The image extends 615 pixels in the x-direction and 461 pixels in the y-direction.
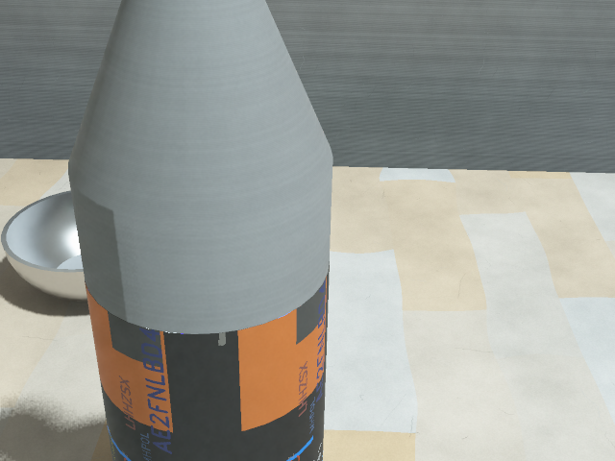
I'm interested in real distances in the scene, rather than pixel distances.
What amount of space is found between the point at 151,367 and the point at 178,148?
2.65 inches

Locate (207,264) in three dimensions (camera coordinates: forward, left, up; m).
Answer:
(0.206, 0.026, -0.009)

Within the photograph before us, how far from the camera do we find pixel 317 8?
748mm

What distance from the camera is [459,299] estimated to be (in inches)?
19.30

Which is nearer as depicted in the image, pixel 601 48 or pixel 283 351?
pixel 283 351

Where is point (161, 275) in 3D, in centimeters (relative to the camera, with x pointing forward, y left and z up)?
(20.8, 3.8, -1.2)

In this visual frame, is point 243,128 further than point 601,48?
No

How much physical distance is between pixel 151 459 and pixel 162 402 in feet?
0.088

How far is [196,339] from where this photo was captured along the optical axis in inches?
8.57

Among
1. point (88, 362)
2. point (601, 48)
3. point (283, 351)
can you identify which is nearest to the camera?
point (283, 351)

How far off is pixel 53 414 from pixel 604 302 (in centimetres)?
32.8

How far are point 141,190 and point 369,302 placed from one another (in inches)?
11.92

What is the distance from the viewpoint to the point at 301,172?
0.211 meters

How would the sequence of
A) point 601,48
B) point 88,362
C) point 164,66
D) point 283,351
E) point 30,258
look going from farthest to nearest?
1. point 601,48
2. point 30,258
3. point 88,362
4. point 283,351
5. point 164,66

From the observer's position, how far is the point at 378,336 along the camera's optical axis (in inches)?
17.99

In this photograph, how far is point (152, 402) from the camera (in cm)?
23.3

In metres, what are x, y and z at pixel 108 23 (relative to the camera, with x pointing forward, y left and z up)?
(0.761, 0.191, 0.199)

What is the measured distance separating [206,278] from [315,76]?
0.599 metres

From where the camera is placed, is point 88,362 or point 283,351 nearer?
point 283,351

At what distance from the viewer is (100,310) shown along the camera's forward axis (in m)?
0.229

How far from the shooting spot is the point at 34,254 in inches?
19.63

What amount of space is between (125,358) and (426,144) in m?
0.625

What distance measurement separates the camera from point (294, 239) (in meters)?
0.215
